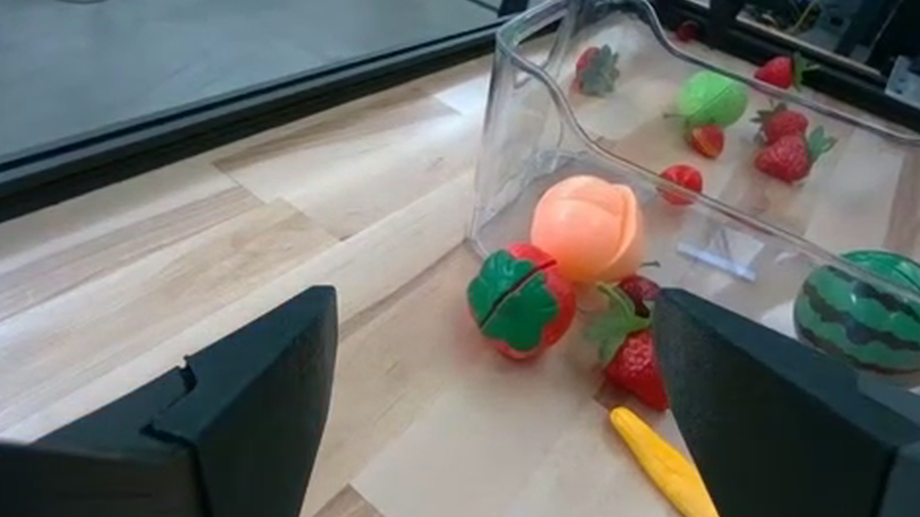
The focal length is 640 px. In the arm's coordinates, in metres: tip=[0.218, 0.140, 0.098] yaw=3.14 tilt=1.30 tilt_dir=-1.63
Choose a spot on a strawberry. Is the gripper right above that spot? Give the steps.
Strawberry: at (781, 120)
Spot straight below the gripper: below the image
Gap right in the image ~ 0.246 m
Gap up in the image ~ 0.307 m
Image right, in the arm's axes = (cos(yaw), sin(yaw)) = (cos(3.14), sin(3.14)) = (-1.000, 0.002)
Image up, in the arm's axes = (-sin(yaw), cos(yaw)) = (-0.002, -1.000)
Move = gap right * image right + gap up * image up = 0.246 * (-1.000, 0.002) + 0.307 * (-0.002, -1.000) = (-0.247, -0.307) m
Goal = tip + move = (0.218, 0.140) + (-0.247, -0.307) = (-0.029, -0.167) m
Length of the move = sqrt((-0.247)**2 + (-0.307)**2) = 0.394 m
Lined up (within 0.02 m)? 0.394 >= 0.02, so no
